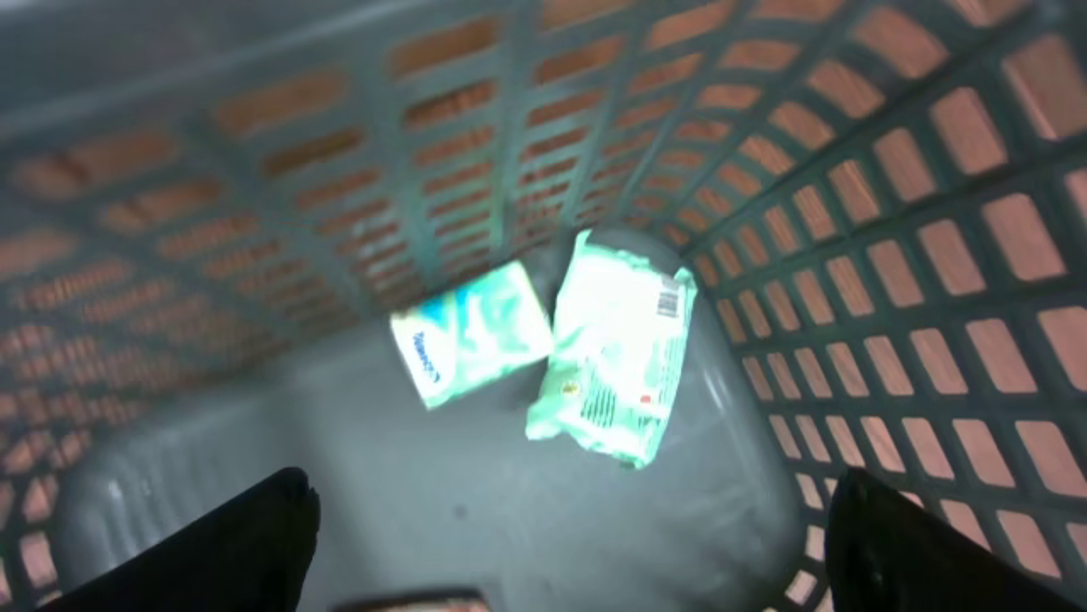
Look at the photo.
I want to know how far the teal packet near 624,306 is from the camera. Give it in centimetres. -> Maybe 30.5 centimetres.
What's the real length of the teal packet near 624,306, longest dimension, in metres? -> I'd guess 0.113 metres.
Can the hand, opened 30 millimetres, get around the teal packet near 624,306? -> No
